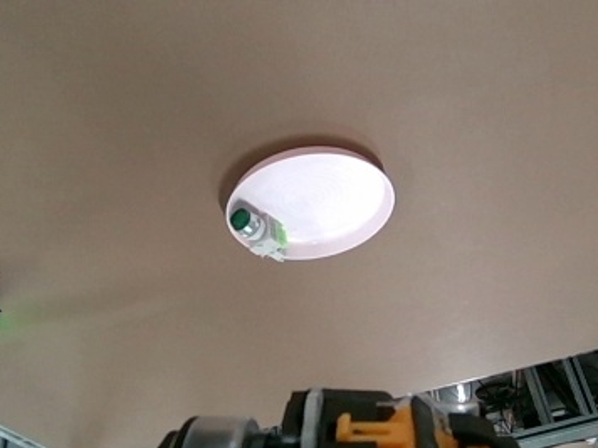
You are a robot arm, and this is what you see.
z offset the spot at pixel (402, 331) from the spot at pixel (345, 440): 88.1 centimetres
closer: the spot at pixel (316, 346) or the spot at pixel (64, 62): the spot at pixel (64, 62)
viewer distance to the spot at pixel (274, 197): 70.5 centimetres
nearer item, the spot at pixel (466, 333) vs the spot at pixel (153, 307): the spot at pixel (153, 307)
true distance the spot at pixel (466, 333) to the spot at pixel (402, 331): 11.9 centimetres
